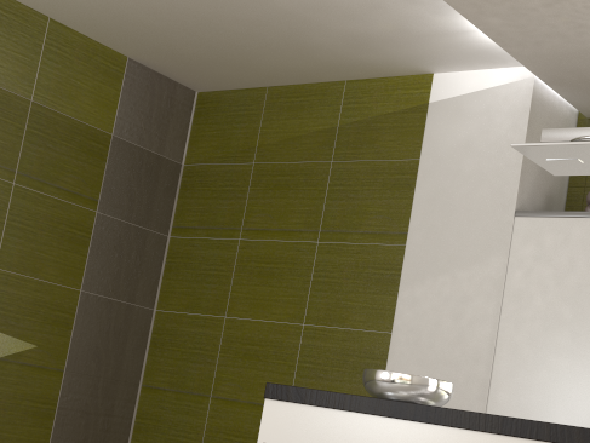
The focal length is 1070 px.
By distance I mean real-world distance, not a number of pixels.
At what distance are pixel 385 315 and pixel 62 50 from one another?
6.79ft

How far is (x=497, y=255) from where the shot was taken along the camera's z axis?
4.66 m

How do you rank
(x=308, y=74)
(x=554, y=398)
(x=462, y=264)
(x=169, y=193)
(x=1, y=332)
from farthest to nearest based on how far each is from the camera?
(x=169, y=193) → (x=308, y=74) → (x=1, y=332) → (x=462, y=264) → (x=554, y=398)

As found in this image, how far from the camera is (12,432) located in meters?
5.18

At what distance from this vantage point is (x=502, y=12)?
161 inches

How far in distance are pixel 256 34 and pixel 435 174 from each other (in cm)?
106

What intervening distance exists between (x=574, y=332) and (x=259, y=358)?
65.7 inches

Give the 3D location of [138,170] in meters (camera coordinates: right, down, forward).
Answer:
(-0.83, -0.27, 5.79)

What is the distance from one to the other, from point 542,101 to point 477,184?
18.7 inches

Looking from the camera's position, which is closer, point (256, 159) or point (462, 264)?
point (462, 264)

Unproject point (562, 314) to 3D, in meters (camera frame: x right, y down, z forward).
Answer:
(1.11, 0.38, 4.40)

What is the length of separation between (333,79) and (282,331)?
1.30m

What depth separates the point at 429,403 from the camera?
347 cm

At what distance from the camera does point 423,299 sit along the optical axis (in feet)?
15.9

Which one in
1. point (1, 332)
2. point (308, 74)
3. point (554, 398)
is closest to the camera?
point (554, 398)

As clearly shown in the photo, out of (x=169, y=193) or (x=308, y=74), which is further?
(x=169, y=193)

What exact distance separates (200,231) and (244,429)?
1.14m

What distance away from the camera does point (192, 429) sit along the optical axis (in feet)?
18.1

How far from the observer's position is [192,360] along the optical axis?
563cm

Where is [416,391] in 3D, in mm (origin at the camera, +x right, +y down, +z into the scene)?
(391, 549, 3432)

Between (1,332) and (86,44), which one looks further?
(86,44)

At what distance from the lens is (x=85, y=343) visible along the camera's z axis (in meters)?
5.52

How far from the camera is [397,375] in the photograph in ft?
11.3
